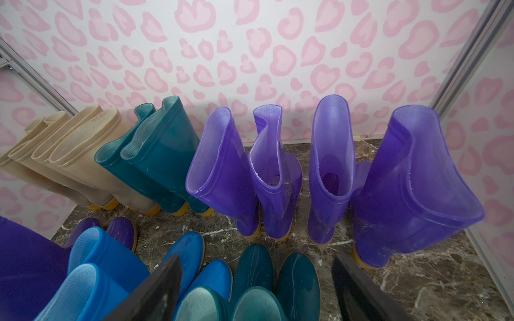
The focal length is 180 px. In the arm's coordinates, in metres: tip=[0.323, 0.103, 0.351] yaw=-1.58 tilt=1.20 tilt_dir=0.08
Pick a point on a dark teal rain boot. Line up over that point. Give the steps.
Dark teal rain boot: pixel (298, 295)
Going straight down, the gripper lands at: (274, 289)
Error right in the image ≈ 0.017 m
Error up in the image ≈ 0.022 m, after correcting for the viewing angle (in raw pixels, the point is below the landing spot)
Image right, in the arm's axes = (cos(yaw), sin(yaw)) = (cos(-1.58), sin(-1.58)) = (-0.009, -1.000)
Image up, in the arm's axes = (-sin(yaw), cos(yaw)) = (1.000, -0.009)
Move = error right * image right + error up * image up = 0.017 * (-0.009, -1.000) + 0.022 * (1.000, -0.009) = (0.022, -0.017) m
New position = tip + move = (0.323, 0.103) + (0.022, -0.017) = (0.345, 0.086) m
Distance to move = sqrt(0.022^2 + (-0.017)^2) = 0.028 m
Lined up already (within 0.02 m)? 0.028 >= 0.02, so no
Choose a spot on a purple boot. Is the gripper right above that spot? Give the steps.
Purple boot: pixel (279, 202)
Going straight down, the gripper lands at: (274, 289)
Error right in the image ≈ 0.007 m
Error up in the image ≈ 0.102 m
Image right, in the arm's axes = (cos(yaw), sin(yaw)) = (cos(-1.58), sin(-1.58)) = (-0.009, -1.000)
Image up, in the arm's axes = (-sin(yaw), cos(yaw)) = (1.000, -0.009)
Move = error right * image right + error up * image up = 0.007 * (-0.009, -1.000) + 0.102 * (1.000, -0.009) = (0.102, -0.008) m
New position = tip + move = (0.323, 0.103) + (0.102, -0.008) = (0.425, 0.095) m
Distance to move = sqrt(0.102^2 + (-0.008)^2) = 0.102 m
Lined up (within 0.02 m)? 0.102 >= 0.02, so no
